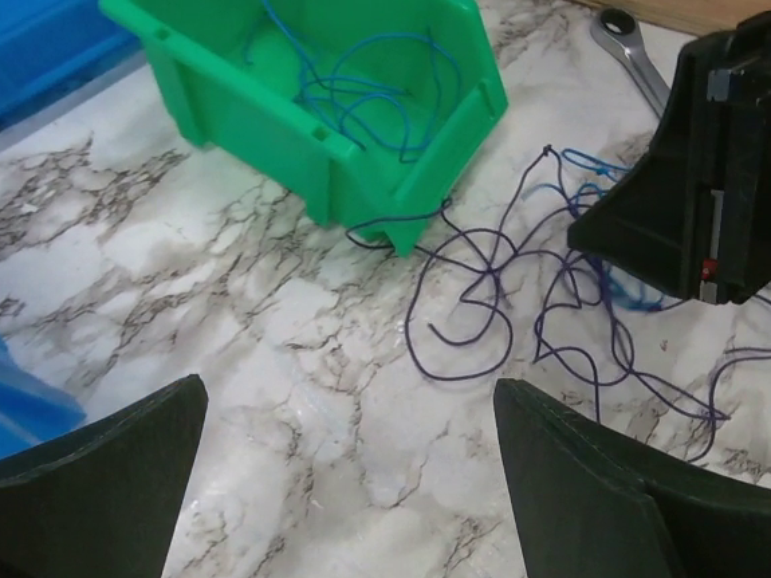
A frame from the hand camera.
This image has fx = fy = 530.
If someone wants to set a spoon beside the silver wrench at column 617, row 32 on the same side as the gripper, which side, right or left, in the camera's view should they use?
[1] left
[2] right
=> [1]
Should a planner that only sees the right half of the picture be able to grasp the blue plastic bin at column 10, row 50?
[1] no
[2] yes
=> [1]
If this photo were rotated 90 degrees counterclockwise, would the silver wrench at column 617, row 32 end up nearer the top or bottom?
[1] top
[2] bottom
=> [1]
